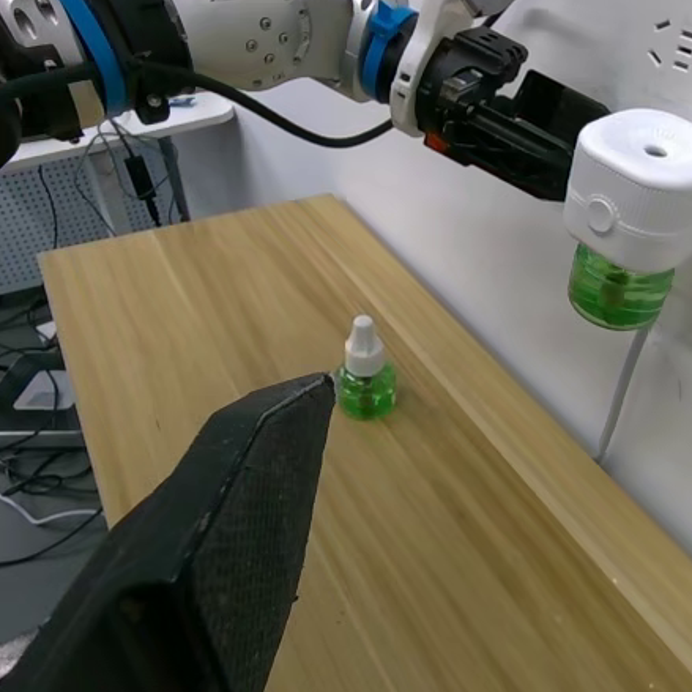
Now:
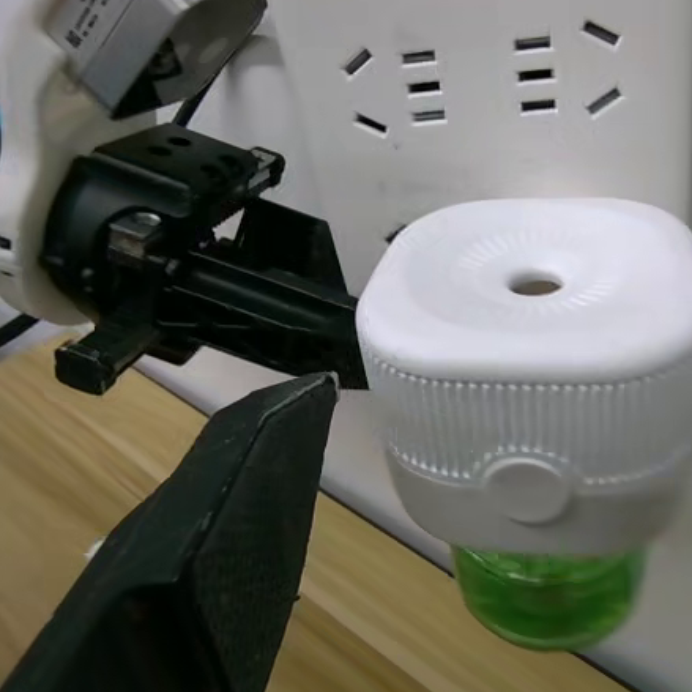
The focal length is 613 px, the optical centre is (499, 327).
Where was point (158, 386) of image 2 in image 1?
[387, 250]
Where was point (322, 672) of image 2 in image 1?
[466, 461]
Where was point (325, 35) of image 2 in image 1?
[657, 19]
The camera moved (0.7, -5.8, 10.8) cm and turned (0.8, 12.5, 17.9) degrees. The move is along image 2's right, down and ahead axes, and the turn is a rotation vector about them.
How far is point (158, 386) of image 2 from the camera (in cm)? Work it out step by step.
Match in image 1: (387, 250)
Lens distortion: small
Corrected for the turn = (387, 250) rotated by (-0.8, -12.5, -17.9) degrees = (224, 316)
Shift in y = 316 - 386 = -70 px
Pixels from centre = 316 - 327 = -11 px
Depth = (focal length * move down - pixels from centre * move ahead) / shift = (613 * (-5.8) - (-11) * 10.8) / (-70) = (-3555.4 - (-118.8)) / (-70) = -3436.6 / (-70) = 49.1 cm
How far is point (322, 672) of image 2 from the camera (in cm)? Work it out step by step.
Match in image 1: (466, 461)
Lens distortion: small
Corrected for the turn = (466, 461) rotated by (-0.8, -12.5, -17.9) degrees = (376, 499)
Shift in y = 499 - 672 = -173 px
Pixels from centre = 499 - 327 = 172 px
Depth = (focal length * move down - pixels from centre * move ahead) / shift = (613 * (-5.8) - 172 * 10.8) / (-173) = (-3555.4 - 1857.6) / (-173) = -5413 / (-173) = 31.3 cm
